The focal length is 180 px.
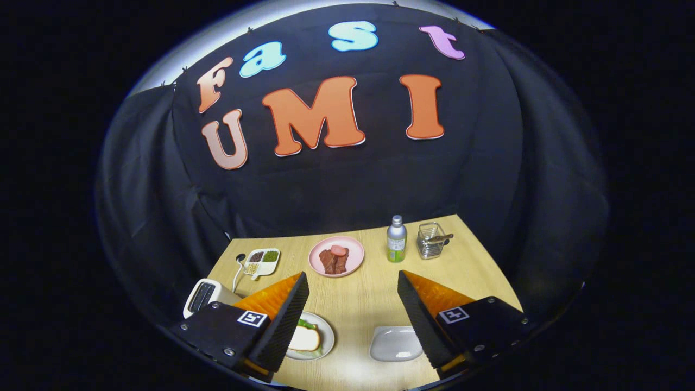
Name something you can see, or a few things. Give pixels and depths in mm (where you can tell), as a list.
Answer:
- round plate [327,339]
- white toaster [202,296]
- wooden table [369,298]: 440 mm
- pink plate [336,256]: 595 mm
- small bottle [397,239]: 491 mm
- wire holder [432,240]

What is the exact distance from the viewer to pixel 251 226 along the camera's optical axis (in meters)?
0.951

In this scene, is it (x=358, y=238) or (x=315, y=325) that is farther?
(x=358, y=238)

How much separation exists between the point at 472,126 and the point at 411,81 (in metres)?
0.304

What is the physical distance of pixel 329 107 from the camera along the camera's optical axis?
542 millimetres

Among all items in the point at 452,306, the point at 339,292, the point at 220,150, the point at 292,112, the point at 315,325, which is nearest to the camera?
the point at 452,306

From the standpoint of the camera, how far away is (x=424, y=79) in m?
0.447

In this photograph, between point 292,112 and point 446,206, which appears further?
point 446,206

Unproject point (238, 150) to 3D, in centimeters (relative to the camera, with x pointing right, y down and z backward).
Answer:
(-51.9, -27.0, -65.6)

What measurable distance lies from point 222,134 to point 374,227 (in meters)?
0.898

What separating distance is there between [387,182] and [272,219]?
0.622 metres

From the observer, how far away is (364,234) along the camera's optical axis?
2.468ft

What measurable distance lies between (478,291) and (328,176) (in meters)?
0.715

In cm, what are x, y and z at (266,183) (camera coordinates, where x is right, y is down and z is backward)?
(-39.5, -10.0, -75.2)

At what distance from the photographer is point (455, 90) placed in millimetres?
453

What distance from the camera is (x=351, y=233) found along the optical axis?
2.546 feet

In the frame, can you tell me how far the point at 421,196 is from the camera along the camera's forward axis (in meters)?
0.714

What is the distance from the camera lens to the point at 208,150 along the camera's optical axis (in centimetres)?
66.0
